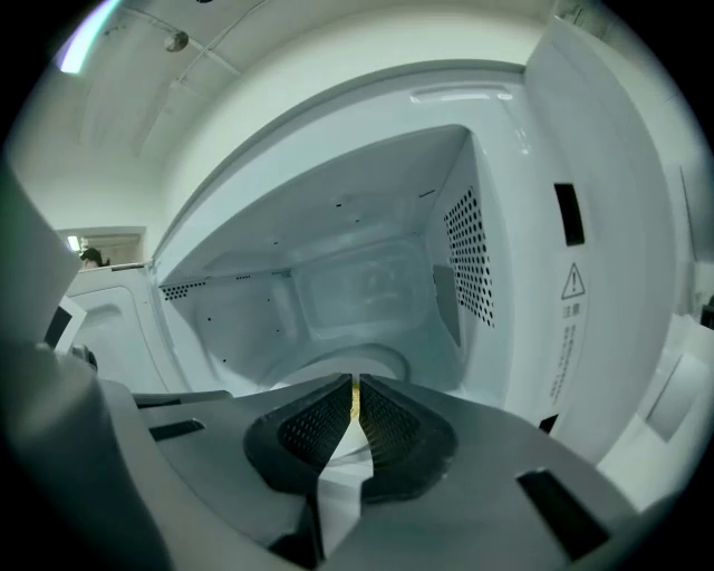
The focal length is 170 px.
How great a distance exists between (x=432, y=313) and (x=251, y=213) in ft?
0.978

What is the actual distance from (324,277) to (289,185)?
299mm

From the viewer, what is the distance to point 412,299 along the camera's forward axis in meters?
0.312

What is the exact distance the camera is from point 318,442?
0.070 meters

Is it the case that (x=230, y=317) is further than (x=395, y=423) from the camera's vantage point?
Yes

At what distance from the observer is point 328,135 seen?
0.050 metres

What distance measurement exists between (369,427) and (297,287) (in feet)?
1.093

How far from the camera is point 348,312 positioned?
358mm

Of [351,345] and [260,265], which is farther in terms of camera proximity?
[351,345]

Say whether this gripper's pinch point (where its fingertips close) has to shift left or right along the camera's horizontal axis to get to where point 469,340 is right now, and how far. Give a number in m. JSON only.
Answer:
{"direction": "right", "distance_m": 0.084}

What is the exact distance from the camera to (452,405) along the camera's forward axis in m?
0.062

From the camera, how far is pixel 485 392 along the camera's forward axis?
7.6 centimetres

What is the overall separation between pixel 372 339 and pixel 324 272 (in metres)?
0.169

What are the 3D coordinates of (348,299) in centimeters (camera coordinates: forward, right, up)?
(35.2, -1.9, -2.4)

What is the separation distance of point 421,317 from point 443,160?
0.940ft

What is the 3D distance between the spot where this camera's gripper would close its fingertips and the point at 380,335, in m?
0.224

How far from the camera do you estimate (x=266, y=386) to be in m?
0.215

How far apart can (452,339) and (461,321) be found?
0.157 ft

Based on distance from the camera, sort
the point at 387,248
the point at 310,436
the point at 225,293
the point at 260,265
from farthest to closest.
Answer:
the point at 387,248 → the point at 260,265 → the point at 225,293 → the point at 310,436

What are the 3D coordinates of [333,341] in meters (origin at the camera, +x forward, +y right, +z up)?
(0.343, -0.052, -0.113)

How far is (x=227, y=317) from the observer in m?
0.221

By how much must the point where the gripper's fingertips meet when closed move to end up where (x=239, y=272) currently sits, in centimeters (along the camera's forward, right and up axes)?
(12.2, -17.5, 7.7)

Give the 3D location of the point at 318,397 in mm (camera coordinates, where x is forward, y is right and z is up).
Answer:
(75, -20, -55)

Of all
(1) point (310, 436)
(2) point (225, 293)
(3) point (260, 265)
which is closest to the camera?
(1) point (310, 436)

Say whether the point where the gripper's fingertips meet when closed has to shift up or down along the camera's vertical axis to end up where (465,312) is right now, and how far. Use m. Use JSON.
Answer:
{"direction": "up", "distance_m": 0.036}

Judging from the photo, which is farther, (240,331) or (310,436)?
(240,331)

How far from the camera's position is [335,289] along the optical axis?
0.355m
